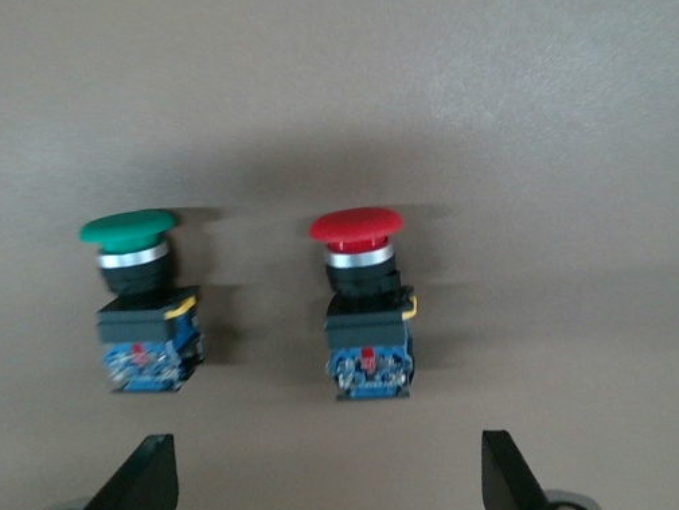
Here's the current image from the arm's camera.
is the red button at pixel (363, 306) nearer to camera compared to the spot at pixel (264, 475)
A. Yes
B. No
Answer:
A
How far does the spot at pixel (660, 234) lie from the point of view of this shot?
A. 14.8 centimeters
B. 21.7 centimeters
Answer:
B
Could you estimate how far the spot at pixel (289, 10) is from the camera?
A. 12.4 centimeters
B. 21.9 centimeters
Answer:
B
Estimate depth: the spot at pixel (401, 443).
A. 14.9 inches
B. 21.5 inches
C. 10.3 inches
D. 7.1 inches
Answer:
C
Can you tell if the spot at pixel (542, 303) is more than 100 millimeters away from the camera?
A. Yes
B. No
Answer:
A
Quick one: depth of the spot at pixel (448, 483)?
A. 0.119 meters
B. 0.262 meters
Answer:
B
